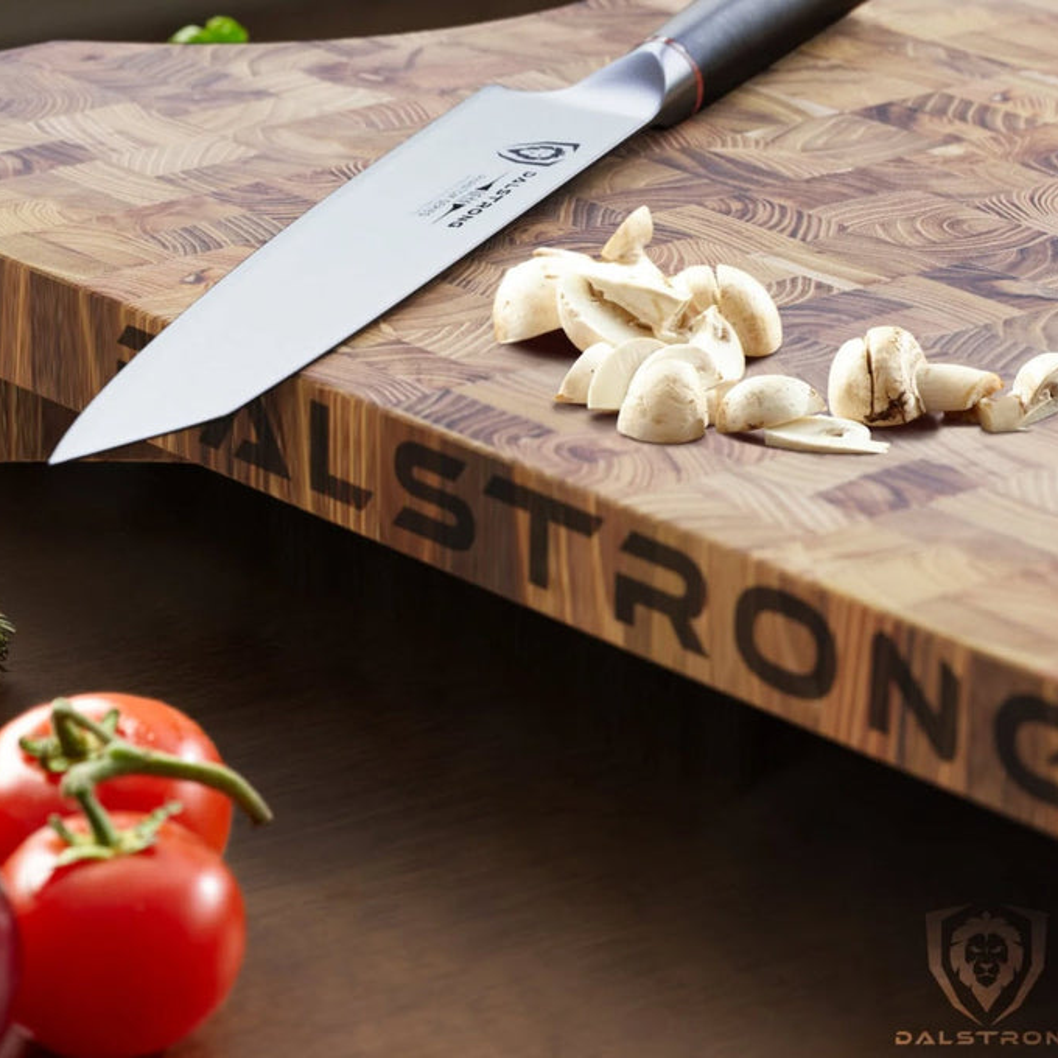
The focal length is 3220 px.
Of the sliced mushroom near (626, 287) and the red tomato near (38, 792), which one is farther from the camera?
I'd go with the sliced mushroom.
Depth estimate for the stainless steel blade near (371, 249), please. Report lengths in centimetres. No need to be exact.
88 cm.
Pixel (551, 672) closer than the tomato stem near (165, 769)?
Nope.
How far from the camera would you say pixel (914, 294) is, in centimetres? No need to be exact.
I'd say 88 cm.
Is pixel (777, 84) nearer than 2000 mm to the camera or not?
Yep.
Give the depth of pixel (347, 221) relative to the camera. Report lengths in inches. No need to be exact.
It's roughly 35 in from the lens.
